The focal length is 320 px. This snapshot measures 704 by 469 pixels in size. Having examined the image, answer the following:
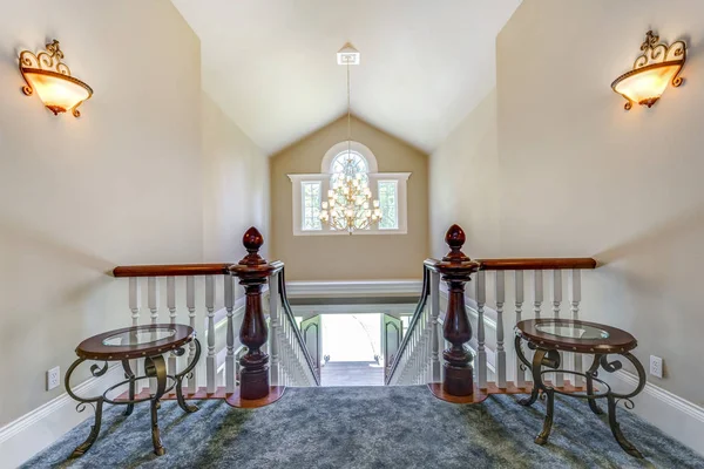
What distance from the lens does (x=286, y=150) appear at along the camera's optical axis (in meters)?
6.91

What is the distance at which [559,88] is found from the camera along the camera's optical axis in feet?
7.94

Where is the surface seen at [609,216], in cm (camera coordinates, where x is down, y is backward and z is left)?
(-12, -201, -163)

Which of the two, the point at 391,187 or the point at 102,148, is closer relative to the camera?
the point at 102,148

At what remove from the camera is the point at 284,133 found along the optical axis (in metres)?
6.02

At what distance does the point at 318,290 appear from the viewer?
6496 millimetres

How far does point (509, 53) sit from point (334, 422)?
352cm

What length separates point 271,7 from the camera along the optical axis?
9.88 feet

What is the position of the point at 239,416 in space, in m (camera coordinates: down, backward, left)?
(1.05, -1.83, 0.65)

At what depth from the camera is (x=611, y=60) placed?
1.96 meters

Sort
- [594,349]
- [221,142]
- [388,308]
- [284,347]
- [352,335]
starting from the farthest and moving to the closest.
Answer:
1. [352,335]
2. [388,308]
3. [221,142]
4. [284,347]
5. [594,349]

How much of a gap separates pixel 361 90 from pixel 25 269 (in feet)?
15.7

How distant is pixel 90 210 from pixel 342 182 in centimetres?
331

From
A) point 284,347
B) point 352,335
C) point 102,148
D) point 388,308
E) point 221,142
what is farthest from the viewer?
point 352,335

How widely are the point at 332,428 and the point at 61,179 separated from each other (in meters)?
2.03

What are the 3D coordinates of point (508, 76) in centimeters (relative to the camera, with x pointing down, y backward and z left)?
(-157, -316, -156)

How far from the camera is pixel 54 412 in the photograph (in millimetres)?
1683

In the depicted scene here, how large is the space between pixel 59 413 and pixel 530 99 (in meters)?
3.97

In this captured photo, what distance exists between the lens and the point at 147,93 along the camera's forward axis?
2475mm

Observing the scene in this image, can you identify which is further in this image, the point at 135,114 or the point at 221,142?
the point at 221,142

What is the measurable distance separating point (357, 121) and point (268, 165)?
6.98ft

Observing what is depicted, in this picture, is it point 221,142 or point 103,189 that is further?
point 221,142

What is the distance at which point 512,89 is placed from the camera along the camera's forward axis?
311cm
